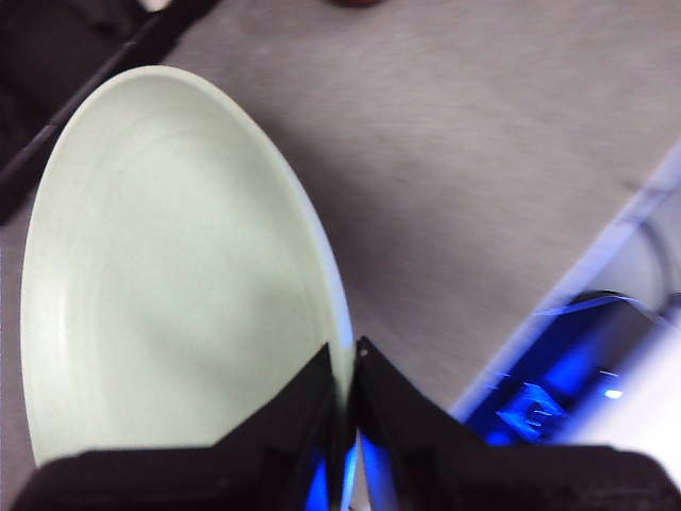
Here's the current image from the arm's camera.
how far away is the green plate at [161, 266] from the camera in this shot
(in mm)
203
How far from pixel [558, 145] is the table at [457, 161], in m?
0.054
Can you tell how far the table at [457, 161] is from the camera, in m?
0.273
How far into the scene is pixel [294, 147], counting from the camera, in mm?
290
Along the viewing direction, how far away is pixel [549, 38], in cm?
27.9
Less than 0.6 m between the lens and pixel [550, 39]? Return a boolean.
true
